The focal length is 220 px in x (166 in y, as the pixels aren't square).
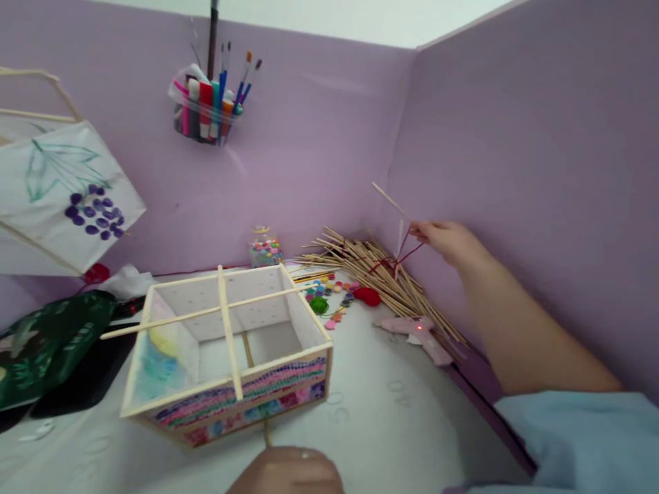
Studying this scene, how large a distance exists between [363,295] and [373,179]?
0.377m

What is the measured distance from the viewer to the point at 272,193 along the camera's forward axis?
0.512m

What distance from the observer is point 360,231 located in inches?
25.07

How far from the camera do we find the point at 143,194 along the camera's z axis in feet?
1.573

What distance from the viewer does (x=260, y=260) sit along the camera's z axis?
0.526m

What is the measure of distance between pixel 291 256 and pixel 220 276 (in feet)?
1.146

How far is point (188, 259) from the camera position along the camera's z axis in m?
0.551

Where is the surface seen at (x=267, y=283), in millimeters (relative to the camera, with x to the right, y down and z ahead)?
(-104, 83, 360)

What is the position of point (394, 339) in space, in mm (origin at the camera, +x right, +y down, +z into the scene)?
(123, 236, 413)

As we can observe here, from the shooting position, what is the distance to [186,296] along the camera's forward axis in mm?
321

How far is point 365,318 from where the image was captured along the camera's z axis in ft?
1.495

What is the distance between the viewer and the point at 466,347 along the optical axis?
0.405 m

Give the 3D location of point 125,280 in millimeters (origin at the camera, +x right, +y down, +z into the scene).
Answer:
(-499, 108, 516)

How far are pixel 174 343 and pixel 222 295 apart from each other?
0.414 ft

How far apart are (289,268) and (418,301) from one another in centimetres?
35.0

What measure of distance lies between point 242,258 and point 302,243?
171mm

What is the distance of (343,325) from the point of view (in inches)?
17.36

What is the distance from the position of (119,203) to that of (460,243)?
527mm
